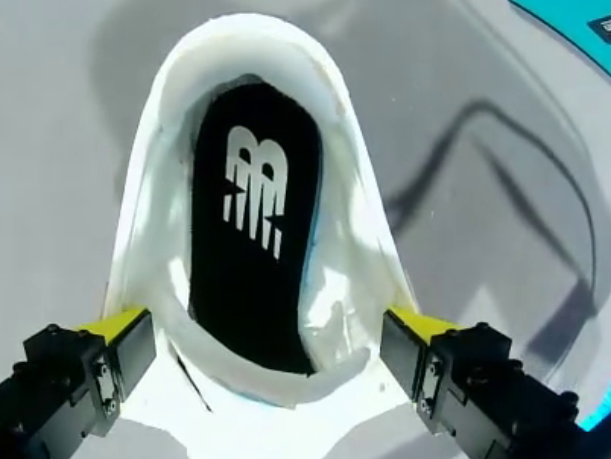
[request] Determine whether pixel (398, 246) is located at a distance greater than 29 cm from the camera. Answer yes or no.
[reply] no
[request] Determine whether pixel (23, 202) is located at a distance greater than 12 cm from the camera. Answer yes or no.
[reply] yes
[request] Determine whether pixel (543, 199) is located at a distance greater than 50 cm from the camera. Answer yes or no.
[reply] no
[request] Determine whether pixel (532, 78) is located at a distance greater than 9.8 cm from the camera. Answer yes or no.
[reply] yes
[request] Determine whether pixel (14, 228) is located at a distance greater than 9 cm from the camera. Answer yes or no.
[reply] yes
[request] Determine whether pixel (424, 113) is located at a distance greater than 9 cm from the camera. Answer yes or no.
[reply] yes
